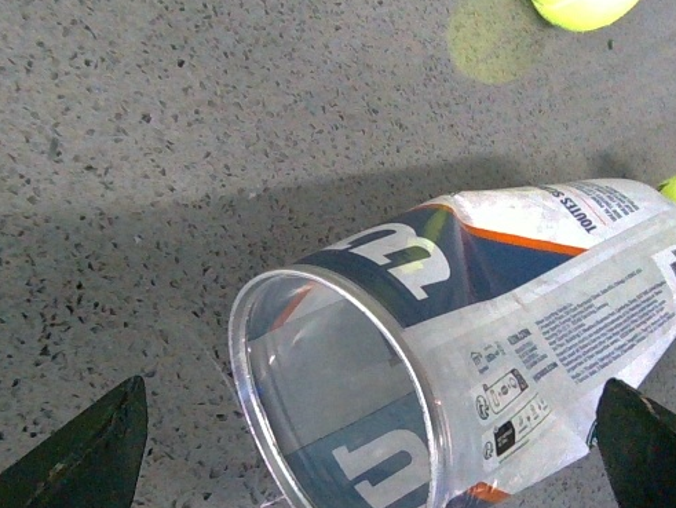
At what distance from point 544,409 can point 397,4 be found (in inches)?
7.89

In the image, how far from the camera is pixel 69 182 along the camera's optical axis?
0.488ft

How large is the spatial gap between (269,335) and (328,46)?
0.416 feet

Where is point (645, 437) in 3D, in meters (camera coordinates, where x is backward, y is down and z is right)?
(-0.087, 0.029, 0.049)

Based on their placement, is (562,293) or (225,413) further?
(562,293)

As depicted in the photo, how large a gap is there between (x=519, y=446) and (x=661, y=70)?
0.453 metres

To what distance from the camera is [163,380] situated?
149 millimetres

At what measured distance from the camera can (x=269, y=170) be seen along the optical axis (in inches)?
7.59

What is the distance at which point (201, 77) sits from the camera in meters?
0.185

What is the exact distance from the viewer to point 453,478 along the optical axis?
0.386 feet

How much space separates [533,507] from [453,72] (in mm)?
208

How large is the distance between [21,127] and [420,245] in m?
0.112

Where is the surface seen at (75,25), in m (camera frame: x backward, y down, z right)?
(-0.162, -0.067, -0.078)

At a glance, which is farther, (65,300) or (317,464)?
(317,464)

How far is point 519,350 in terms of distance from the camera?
15.3 centimetres

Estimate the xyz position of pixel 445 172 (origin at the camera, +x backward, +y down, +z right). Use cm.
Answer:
(-25.6, -3.7, 4.9)

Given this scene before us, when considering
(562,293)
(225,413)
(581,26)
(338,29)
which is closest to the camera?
(225,413)

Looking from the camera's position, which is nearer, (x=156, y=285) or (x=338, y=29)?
(x=156, y=285)

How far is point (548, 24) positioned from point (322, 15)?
20.0 centimetres

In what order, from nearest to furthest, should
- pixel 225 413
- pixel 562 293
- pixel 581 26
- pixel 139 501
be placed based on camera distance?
1. pixel 139 501
2. pixel 225 413
3. pixel 562 293
4. pixel 581 26

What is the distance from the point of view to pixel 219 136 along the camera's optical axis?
0.602 feet

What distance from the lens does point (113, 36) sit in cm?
16.9

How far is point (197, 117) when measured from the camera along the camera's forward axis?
0.591ft
